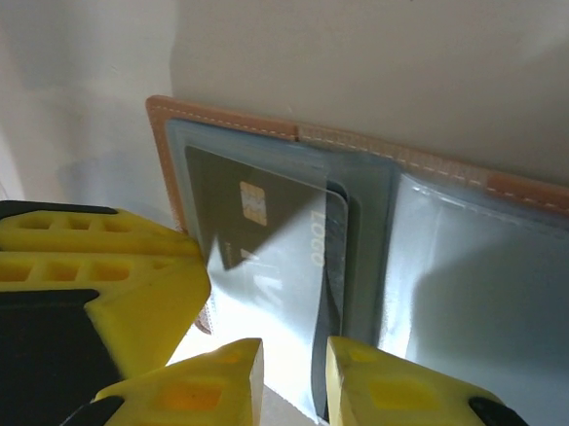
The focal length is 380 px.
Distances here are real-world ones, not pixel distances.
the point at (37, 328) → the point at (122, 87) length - 8.7 cm
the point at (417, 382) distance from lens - 6.9 cm
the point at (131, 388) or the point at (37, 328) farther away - the point at (37, 328)
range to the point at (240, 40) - 9.3 cm
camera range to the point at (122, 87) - 13.8 cm
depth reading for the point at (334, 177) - 7.9 cm
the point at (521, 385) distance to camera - 7.6 cm
